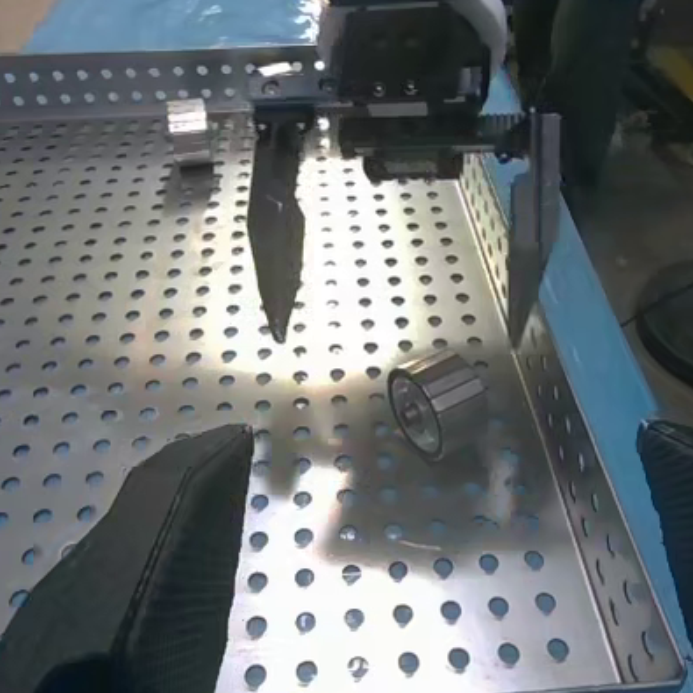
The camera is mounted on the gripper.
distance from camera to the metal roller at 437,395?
233 millimeters.
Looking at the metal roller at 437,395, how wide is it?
33 millimeters.
